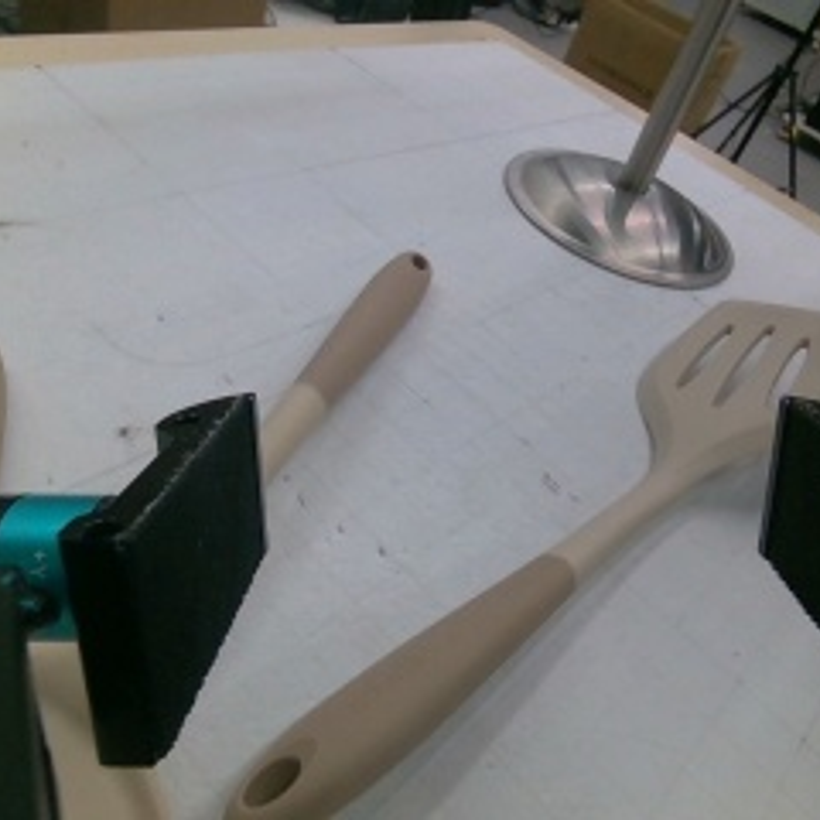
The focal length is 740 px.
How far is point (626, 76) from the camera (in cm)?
209.6
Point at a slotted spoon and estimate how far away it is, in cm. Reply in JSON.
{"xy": [760, 346], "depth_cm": 32.5}
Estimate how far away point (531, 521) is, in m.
0.253
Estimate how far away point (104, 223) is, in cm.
30.3
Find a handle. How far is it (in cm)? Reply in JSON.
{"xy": [360, 729], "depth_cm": 17.0}
